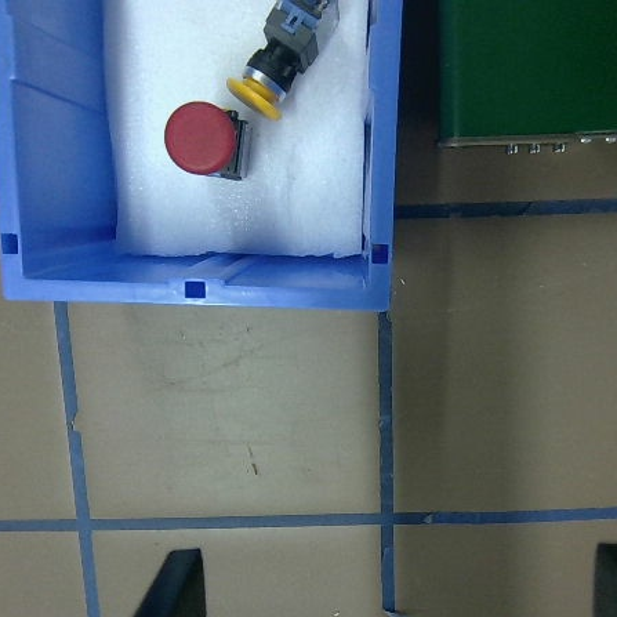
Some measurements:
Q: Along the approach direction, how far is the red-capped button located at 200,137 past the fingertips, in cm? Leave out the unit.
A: 19.8
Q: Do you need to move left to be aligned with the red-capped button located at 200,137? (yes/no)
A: Yes
